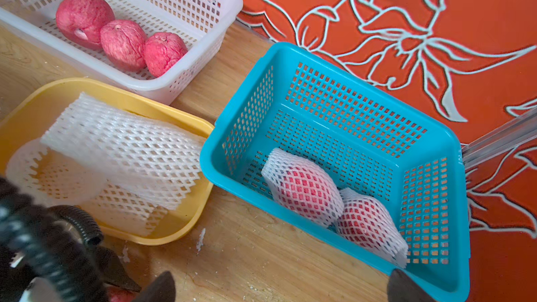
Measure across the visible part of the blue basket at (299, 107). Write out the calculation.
Actual size ≈ 35.4 cm
Edges: (229, 101), (468, 227)
Apparent size = √((468 - 229)² + (227 - 101)²) = 270 px
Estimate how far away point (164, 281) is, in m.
0.087
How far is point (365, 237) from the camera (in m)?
0.305
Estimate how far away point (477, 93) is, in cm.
45.5
